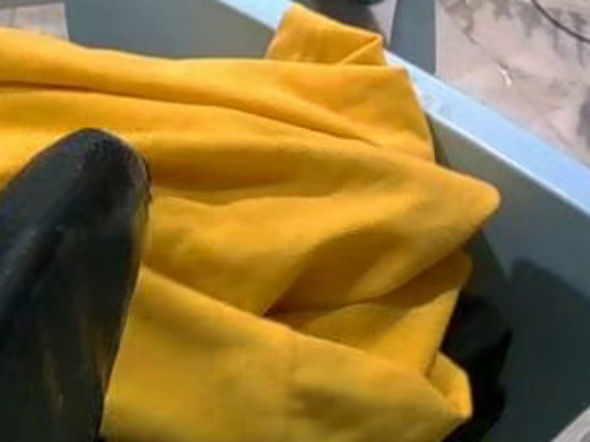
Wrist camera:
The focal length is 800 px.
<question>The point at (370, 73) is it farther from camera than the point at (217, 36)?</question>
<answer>no</answer>
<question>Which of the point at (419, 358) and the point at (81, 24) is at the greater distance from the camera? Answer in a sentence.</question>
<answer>It's the point at (81, 24).</answer>
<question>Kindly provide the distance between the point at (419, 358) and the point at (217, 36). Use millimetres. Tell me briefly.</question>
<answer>Around 204 mm.</answer>
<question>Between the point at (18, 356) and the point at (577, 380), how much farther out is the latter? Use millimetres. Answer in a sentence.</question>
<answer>The point at (577, 380) is farther by 292 mm.</answer>
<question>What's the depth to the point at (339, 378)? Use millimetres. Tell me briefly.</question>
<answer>Looks like 240 mm.</answer>
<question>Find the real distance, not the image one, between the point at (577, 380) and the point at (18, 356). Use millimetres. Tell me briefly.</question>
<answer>About 332 mm.</answer>
